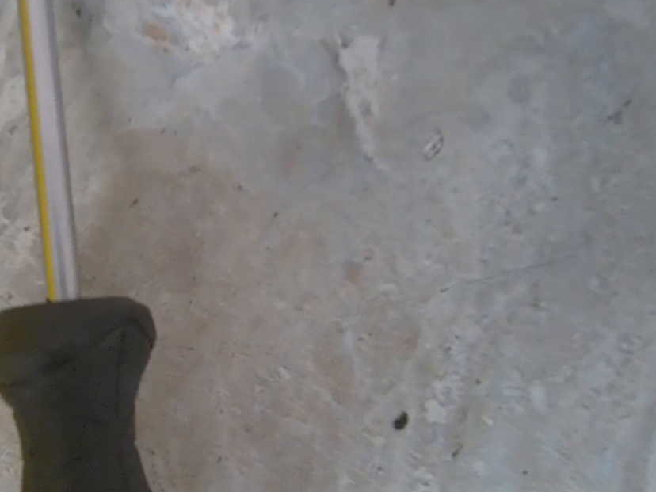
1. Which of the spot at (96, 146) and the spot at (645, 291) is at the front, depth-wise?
The spot at (96, 146).
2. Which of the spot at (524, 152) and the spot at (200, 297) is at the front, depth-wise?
The spot at (200, 297).
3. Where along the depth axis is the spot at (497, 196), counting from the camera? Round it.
Roughly 13cm.
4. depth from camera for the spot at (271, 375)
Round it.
Roughly 11cm.
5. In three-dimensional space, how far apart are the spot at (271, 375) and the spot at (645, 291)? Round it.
Roughly 8cm.
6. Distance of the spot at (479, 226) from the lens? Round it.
Roughly 13cm.
